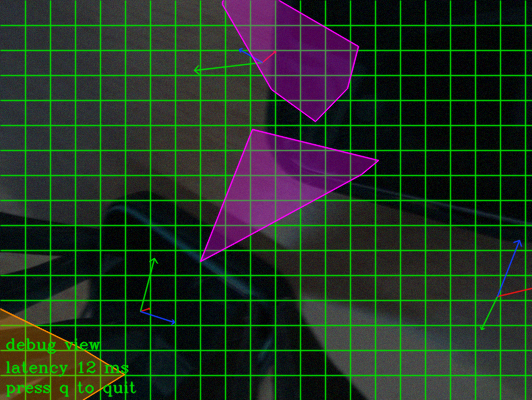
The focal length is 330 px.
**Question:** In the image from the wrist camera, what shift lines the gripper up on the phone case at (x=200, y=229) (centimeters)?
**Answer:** Left 2.2 centimeters, up 1.5 centimeters.

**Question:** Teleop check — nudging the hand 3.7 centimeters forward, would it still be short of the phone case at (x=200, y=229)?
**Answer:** No.

